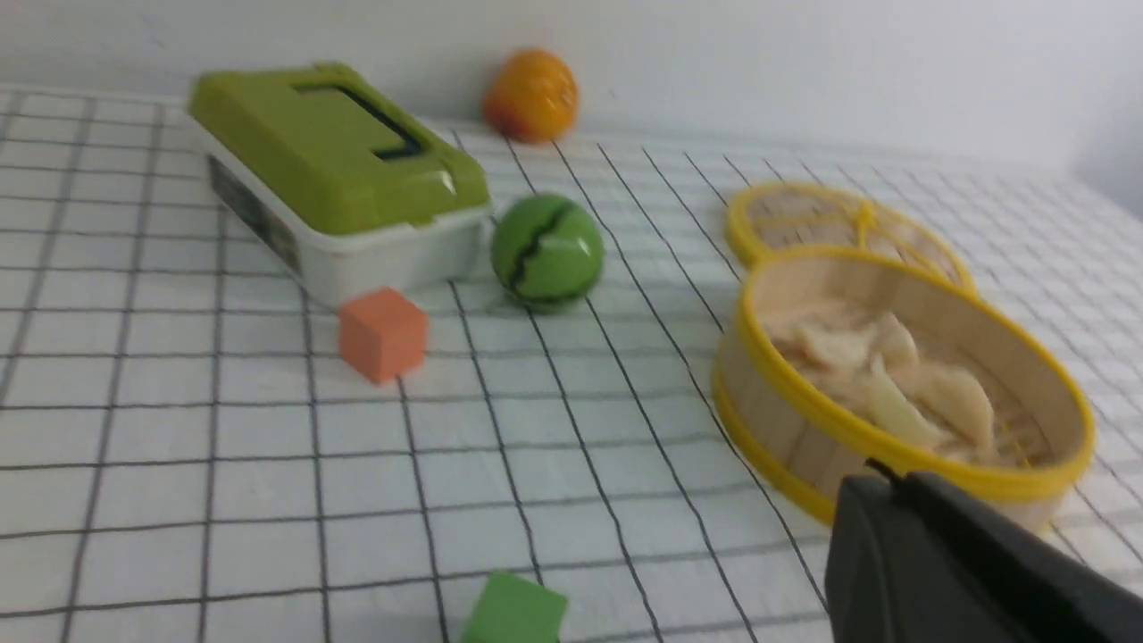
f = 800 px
[request] If the lid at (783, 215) were picked up and set down right beside the green cube at (518, 614), would it have moved mostly toward the camera or away from the camera?
[reply] toward the camera
[request] Sweeping your eyes across the image from left to right, which do you reach first, the orange cube at (382, 340) or the lid?
[reply] the orange cube
[request] Starting your eye at the lid in the image and moving it to the orange cube at (382, 340), does your gaze move right or left?
[reply] left
[request] If the lid and the orange cube at (382, 340) were lined up directly in front of the lens without changing how far each is from it, which would stay fully visible, the orange cube at (382, 340) or the lid?
[reply] the orange cube
